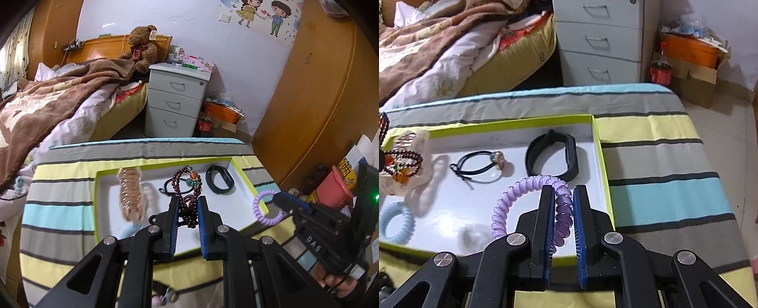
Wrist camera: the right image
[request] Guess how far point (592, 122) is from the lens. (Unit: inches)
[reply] The depth is 10.0 inches.
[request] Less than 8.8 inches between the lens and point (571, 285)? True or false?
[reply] true
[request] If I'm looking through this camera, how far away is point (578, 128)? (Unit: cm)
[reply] That's 25.9 centimetres.
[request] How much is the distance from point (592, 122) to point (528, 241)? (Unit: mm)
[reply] My estimate is 191 millimetres.
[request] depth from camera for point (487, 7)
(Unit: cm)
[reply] It's 81.6 centimetres away.
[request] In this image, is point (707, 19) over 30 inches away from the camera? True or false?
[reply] true
